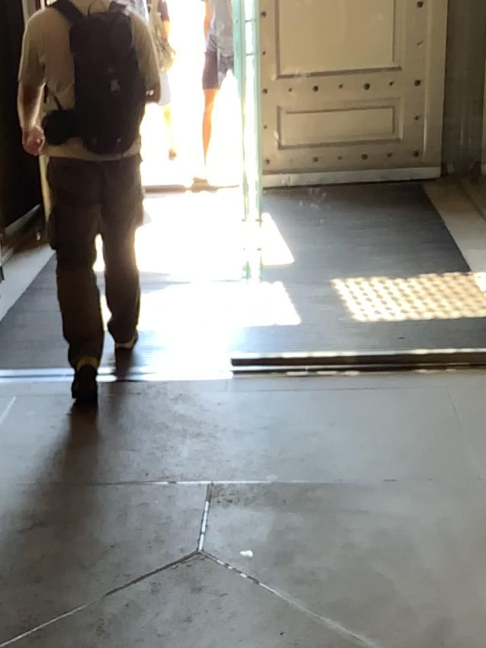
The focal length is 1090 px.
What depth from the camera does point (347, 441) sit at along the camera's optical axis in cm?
390

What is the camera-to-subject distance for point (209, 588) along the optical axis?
3001mm

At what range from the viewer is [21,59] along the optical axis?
4.50 m

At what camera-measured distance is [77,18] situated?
4.25m

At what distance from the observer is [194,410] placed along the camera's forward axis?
13.8 ft

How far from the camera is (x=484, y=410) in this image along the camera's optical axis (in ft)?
13.6

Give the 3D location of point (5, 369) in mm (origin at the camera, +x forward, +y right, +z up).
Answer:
(4783, -1051, -202)

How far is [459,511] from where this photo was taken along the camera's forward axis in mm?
3371

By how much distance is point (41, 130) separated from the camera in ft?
14.6

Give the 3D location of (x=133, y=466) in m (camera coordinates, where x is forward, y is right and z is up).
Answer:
(3.76, -0.38, -0.50)

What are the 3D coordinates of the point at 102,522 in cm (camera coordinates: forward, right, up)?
(339, -44, -63)

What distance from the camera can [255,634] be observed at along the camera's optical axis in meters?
2.79
